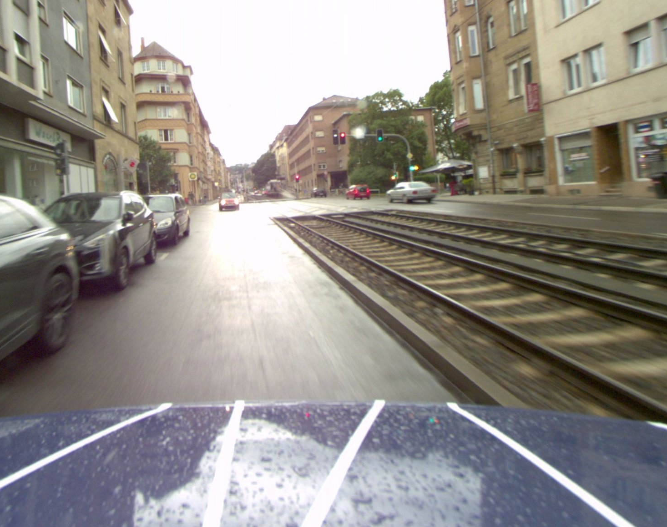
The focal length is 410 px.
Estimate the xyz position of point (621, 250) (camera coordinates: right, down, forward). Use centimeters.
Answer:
(536, -39, 956)

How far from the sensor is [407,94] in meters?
61.2

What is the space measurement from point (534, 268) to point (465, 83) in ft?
78.5

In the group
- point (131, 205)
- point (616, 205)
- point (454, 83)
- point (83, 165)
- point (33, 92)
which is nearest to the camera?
point (131, 205)

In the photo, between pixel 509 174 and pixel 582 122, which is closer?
pixel 582 122

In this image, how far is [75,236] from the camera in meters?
5.92

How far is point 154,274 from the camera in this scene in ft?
27.1

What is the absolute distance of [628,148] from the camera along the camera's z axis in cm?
1976

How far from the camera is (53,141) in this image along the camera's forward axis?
1313 centimetres

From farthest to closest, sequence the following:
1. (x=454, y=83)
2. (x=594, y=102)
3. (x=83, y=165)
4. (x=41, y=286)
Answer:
(x=454, y=83) → (x=594, y=102) → (x=83, y=165) → (x=41, y=286)

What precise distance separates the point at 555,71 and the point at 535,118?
104 inches

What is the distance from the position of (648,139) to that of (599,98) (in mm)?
2760

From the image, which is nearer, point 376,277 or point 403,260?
point 376,277

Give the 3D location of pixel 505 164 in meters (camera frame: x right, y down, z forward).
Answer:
(10.16, -6.32, 27.94)

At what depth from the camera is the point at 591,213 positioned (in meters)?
17.7

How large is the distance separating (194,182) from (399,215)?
148 feet

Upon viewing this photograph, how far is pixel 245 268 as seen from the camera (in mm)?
8957

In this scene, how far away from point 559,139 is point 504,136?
4.14 metres

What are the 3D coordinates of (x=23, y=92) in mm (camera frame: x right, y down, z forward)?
(-8376, -4517, 9171)

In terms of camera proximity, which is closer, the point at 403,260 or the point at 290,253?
the point at 403,260

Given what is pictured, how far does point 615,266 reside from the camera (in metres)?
8.68

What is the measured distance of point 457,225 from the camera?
14.7 m

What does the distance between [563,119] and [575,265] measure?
16638 millimetres
